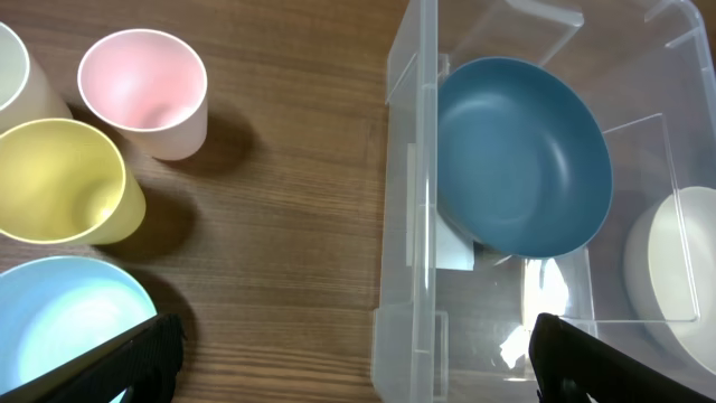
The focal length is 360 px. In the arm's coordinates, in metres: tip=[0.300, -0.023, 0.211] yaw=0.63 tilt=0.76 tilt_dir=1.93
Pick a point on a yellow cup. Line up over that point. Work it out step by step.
Yellow cup: pixel (73, 203)
Going straight down, the gripper lands at: (291, 311)
Offset right in the image ~ -0.170 m
Offset up in the image ~ 0.079 m
Image right, in the arm's axes = (cos(yaw), sin(yaw)) = (cos(0.63), sin(0.63)) = (0.808, 0.589)
Image up, in the arm's axes = (-sin(yaw), cos(yaw)) = (-0.589, 0.808)
Move = offset right * image right + offset up * image up = -0.170 * (0.808, 0.589) + 0.079 * (-0.589, 0.808) = (-0.184, -0.036) m
Target = tip + move = (0.300, -0.023) + (-0.184, -0.036) = (0.116, -0.059) m
Length of the move = sqrt((-0.184)**2 + (-0.036)**2) = 0.187 m
Lined up already (within 0.02 m)? 0.187 >= 0.02, so no
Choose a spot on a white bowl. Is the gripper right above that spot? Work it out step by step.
White bowl: pixel (665, 296)
Going straight down, the gripper lands at: (291, 311)
Offset right in the image ~ 0.322 m
Offset up in the image ~ 0.014 m
Image right, in the arm's axes = (cos(yaw), sin(yaw)) = (cos(0.63), sin(0.63)) = (0.808, 0.589)
Image up, in the arm's axes = (-sin(yaw), cos(yaw)) = (-0.589, 0.808)
Move = offset right * image right + offset up * image up = 0.322 * (0.808, 0.589) + 0.014 * (-0.589, 0.808) = (0.252, 0.201) m
Target = tip + move = (0.300, -0.023) + (0.252, 0.201) = (0.552, 0.178) m
Length of the move = sqrt(0.252**2 + 0.201**2) = 0.322 m
Lined up (within 0.02 m)? 0.322 >= 0.02, so no
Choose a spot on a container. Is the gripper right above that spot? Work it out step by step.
Container: pixel (622, 48)
Going straight down, the gripper lands at: (291, 311)
Offset right in the image ~ 0.315 m
Offset up in the image ~ 0.259 m
Image right, in the arm's axes = (cos(yaw), sin(yaw)) = (cos(0.63), sin(0.63)) = (0.808, 0.589)
Image up, in the arm's axes = (-sin(yaw), cos(yaw)) = (-0.589, 0.808)
Move = offset right * image right + offset up * image up = 0.315 * (0.808, 0.589) + 0.259 * (-0.589, 0.808) = (0.102, 0.395) m
Target = tip + move = (0.300, -0.023) + (0.102, 0.395) = (0.402, 0.372) m
Length of the move = sqrt(0.102**2 + 0.395**2) = 0.408 m
Lined up (within 0.02 m)? 0.408 >= 0.02, so no
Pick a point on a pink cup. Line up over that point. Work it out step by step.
Pink cup: pixel (142, 80)
Going straight down, the gripper lands at: (291, 311)
Offset right in the image ~ -0.126 m
Offset up in the image ~ 0.171 m
Image right, in the arm's axes = (cos(yaw), sin(yaw)) = (cos(0.63), sin(0.63)) = (0.808, 0.589)
Image up, in the arm's axes = (-sin(yaw), cos(yaw)) = (-0.589, 0.808)
Move = offset right * image right + offset up * image up = -0.126 * (0.808, 0.589) + 0.171 * (-0.589, 0.808) = (-0.203, 0.064) m
Target = tip + move = (0.300, -0.023) + (-0.203, 0.064) = (0.097, 0.041) m
Length of the move = sqrt((-0.203)**2 + 0.064**2) = 0.213 m
Lined up already (within 0.02 m)? 0.213 >= 0.02, so no
